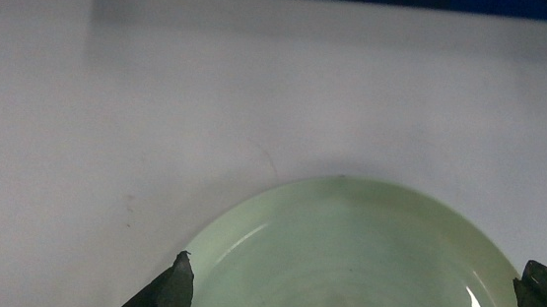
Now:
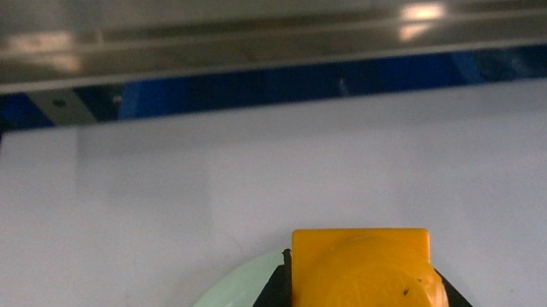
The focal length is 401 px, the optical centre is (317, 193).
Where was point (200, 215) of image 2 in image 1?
[231, 118]
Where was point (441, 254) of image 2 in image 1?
[514, 224]
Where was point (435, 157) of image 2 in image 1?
[530, 105]
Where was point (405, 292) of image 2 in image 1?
moved
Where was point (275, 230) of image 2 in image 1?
[319, 154]
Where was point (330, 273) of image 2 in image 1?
moved
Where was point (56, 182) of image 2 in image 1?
[62, 42]
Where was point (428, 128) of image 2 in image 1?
[528, 66]
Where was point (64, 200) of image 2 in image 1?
[69, 66]
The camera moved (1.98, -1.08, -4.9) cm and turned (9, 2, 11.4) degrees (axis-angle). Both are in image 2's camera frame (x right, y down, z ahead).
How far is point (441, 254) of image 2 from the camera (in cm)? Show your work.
Same point in image 1: (514, 224)
Lens distortion: small
Without the rotation = (514, 224) rotated by (-9, -2, -11.4) degrees = (509, 248)
Parallax in x = 509 - 441 = 68 px
Pixels from centre = 509 - 317 = 192 px
Depth = (focal length · move right - pixels from centre · move ahead) / parallax = (401 · 1.98 - 192 · (-4.9)) / 68 = (793.98 - (-940.8)) / 68 = 1734.78 / 68 = 25.5 cm
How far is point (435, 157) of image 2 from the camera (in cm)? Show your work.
Same point in image 1: (530, 105)
Lens distortion: small
Without the rotation = (530, 105) rotated by (-9, -2, -11.4) degrees = (492, 133)
Parallax in x = 492 - 435 = 57 px
Pixels from centre = 492 - 317 = 175 px
Depth = (focal length · move right - pixels from centre · move ahead) / parallax = (401 · 1.98 - 175 · (-4.9)) / 57 = (793.98 - (-857.5)) / 57 = 1651.48 / 57 = 29.0 cm
